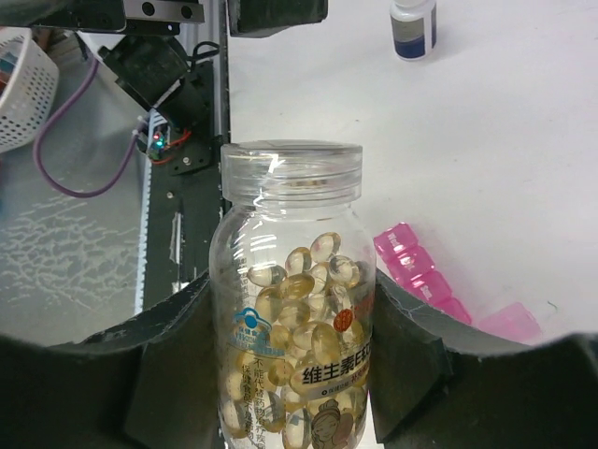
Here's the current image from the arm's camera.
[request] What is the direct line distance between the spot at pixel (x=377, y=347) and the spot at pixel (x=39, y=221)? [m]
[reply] It comes to 0.644 meters.
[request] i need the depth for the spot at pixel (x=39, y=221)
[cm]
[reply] It's 57.8 centimeters away.
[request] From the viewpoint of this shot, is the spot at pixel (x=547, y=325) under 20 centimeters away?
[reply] nope
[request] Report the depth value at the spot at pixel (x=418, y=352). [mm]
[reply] It's roughly 74 millimeters from the lens.
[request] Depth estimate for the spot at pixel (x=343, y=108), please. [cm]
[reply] The spot at pixel (x=343, y=108) sits about 46.4 centimeters away.
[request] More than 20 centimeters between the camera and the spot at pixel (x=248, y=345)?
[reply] nope
